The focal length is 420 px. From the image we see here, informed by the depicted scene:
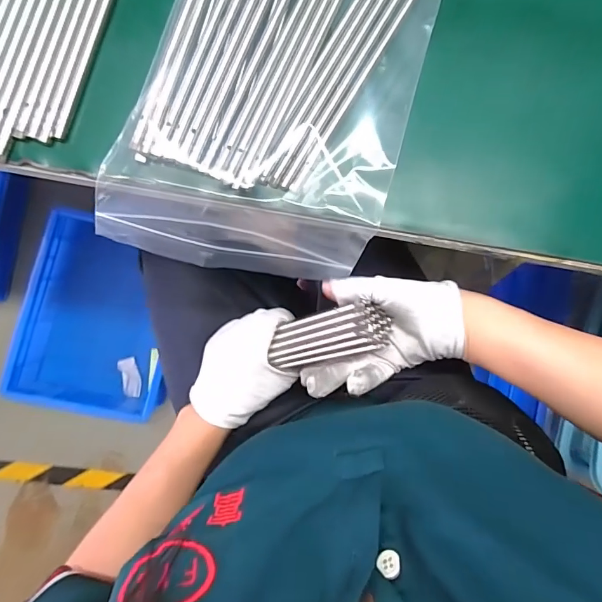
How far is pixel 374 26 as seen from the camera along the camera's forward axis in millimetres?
306

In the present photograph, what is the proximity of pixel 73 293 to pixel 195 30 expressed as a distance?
900mm

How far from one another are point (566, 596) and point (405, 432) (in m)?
0.096

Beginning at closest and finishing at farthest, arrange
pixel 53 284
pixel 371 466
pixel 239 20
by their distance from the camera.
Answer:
pixel 371 466, pixel 239 20, pixel 53 284

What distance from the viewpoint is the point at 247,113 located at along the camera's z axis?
0.299m

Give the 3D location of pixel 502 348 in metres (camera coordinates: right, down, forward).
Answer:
(0.165, 0.037, 0.330)

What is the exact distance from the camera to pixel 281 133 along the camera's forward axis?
30.2 centimetres

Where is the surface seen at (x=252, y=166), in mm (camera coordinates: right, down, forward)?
(-34, -99, 298)

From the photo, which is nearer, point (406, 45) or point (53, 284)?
point (406, 45)

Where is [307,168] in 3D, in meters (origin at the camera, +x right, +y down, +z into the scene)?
(0.006, -0.101, 0.305)

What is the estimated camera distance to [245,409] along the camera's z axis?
0.428 m

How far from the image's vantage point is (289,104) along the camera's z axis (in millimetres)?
303

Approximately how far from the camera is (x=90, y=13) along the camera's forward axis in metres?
0.308

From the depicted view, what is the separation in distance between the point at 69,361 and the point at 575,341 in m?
1.108

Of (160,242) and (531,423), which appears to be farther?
(531,423)

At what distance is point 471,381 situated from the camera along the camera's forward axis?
431 mm

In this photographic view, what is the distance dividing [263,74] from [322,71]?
0.149 ft

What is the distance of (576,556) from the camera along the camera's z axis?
0.563 feet

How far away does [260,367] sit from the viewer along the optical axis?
41.8cm

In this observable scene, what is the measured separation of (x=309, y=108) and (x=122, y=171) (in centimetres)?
14.3

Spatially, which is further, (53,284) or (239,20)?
(53,284)

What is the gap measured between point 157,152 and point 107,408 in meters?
0.868

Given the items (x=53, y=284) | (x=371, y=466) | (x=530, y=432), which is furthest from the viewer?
(x=53, y=284)
